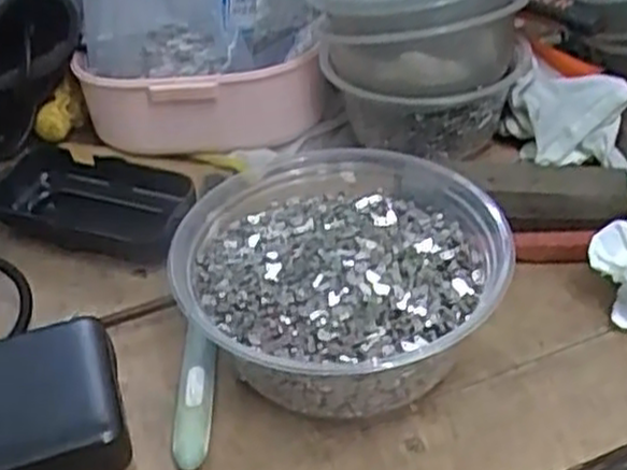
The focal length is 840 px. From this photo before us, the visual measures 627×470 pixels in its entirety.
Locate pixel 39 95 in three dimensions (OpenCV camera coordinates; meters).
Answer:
(-0.171, -0.087, 0.527)

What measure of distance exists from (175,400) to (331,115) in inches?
8.60

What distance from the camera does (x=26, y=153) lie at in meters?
0.490

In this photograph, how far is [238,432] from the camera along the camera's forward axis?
34.5 centimetres

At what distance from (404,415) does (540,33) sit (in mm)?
303

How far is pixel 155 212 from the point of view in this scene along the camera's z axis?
46.3 cm

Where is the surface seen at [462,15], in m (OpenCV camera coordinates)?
(0.073, -0.108, 0.408)

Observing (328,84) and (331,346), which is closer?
(331,346)

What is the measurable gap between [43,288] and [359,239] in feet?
0.606

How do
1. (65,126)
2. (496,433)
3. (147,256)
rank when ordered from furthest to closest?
(65,126), (147,256), (496,433)

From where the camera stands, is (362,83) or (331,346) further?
(362,83)

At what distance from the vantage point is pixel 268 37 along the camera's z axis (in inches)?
20.61

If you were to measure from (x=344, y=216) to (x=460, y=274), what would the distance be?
0.056 meters

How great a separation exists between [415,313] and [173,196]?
0.182 m

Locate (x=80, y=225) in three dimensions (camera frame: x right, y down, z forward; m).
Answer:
(-0.120, -0.005, 0.435)

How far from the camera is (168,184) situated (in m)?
0.458

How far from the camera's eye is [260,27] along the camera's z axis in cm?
52.2

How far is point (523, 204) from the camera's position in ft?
1.346

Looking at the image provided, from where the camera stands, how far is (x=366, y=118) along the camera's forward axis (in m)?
0.460

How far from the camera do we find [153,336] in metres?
0.399

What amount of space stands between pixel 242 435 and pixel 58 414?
0.237 ft

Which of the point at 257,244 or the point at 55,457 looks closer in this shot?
the point at 55,457

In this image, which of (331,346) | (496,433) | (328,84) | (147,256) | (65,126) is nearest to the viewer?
(331,346)
